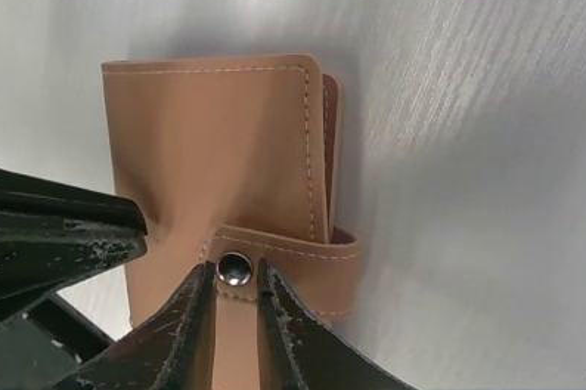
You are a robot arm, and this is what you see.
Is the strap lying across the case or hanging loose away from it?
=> The strap is lying across the case.
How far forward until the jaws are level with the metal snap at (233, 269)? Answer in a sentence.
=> Moving straight along its axis, the tool tip reaches the level of the metal snap at (233, 269) after 0.3 inches.
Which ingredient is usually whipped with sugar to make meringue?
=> Egg whites
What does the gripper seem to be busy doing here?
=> Working the strap's fastener
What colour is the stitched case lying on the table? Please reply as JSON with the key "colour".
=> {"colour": "brown"}
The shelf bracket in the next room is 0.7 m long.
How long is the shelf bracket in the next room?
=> 0.7 m
